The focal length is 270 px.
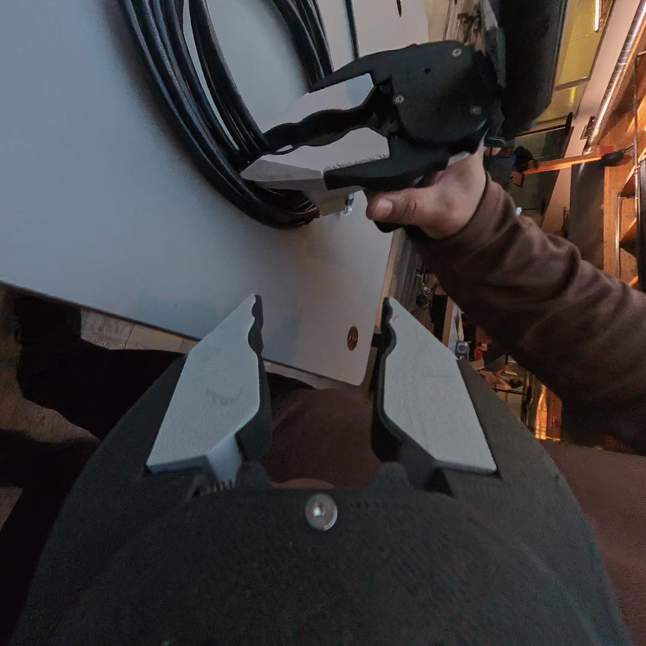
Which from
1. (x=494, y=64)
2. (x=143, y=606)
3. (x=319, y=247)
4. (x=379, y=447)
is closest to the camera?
(x=143, y=606)

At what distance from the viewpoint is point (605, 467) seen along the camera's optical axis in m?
0.220

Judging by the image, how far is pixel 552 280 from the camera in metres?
0.248

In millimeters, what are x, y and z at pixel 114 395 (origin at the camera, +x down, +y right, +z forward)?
(114, -329, 427)

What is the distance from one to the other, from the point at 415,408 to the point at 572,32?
831.9 centimetres

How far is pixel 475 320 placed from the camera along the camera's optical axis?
13.26 inches

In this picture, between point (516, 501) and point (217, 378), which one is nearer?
point (516, 501)

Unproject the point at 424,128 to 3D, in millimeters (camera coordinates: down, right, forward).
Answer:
(-111, 58, 155)

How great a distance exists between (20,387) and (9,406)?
0.053 m

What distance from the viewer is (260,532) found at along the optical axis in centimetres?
4.7

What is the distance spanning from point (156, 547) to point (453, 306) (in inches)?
62.58

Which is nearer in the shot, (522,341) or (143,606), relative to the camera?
(143,606)

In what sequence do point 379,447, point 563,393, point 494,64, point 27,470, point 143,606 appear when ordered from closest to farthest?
point 143,606, point 379,447, point 494,64, point 563,393, point 27,470

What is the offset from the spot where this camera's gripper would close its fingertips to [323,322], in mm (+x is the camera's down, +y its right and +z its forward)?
(15, 0, 165)

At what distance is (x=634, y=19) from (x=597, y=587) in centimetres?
834.2

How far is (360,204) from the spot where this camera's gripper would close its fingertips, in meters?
0.272

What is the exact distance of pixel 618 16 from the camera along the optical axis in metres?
4.523

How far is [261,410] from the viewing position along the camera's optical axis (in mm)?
74

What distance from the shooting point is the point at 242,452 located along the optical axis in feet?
0.225

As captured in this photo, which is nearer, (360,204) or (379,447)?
(379,447)

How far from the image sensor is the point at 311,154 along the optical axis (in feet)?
0.553

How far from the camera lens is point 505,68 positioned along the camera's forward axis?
0.134 meters

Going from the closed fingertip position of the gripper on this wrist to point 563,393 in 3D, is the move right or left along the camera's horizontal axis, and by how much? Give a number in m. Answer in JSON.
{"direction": "right", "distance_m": 0.281}

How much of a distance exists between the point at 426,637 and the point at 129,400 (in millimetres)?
493

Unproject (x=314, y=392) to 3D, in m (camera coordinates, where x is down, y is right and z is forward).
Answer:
(0.101, -0.012, 0.393)

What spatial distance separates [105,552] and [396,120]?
8.56 inches

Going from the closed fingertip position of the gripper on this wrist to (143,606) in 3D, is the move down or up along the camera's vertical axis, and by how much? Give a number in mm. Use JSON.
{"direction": "down", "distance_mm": 56}
